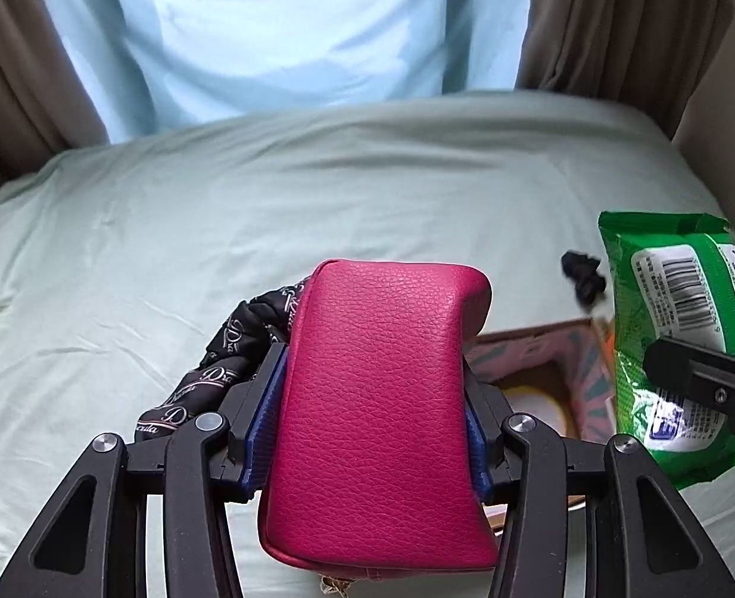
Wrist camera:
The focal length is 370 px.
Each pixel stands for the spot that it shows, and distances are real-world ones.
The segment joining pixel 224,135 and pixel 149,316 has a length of 40.8 centimetres.
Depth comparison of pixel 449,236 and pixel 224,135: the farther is pixel 224,135.
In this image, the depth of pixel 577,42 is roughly 55.5 centimetres.
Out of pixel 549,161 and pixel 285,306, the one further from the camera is pixel 549,161.
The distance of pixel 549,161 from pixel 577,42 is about 32.4 centimetres.
